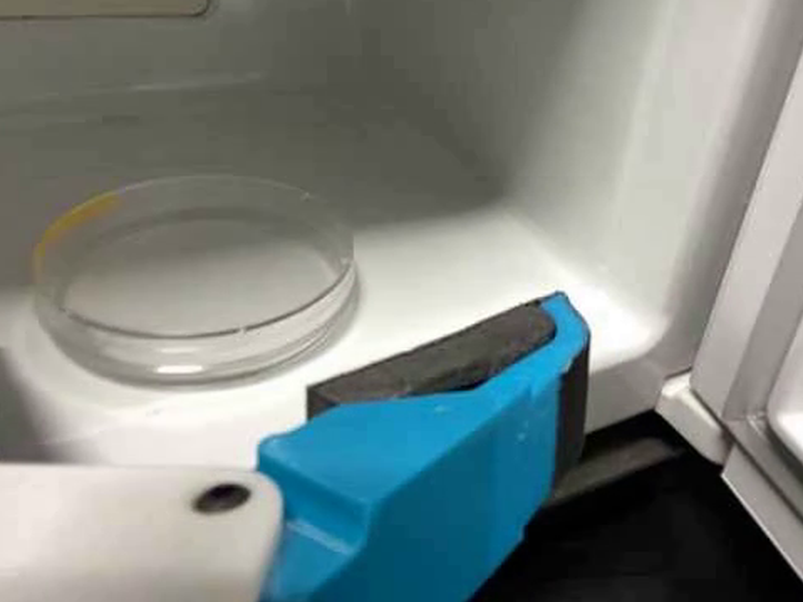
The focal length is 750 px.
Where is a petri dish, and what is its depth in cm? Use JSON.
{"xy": [178, 279], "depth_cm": 25.8}
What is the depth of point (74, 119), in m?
0.38
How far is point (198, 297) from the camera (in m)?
0.25
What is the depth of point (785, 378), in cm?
21.2
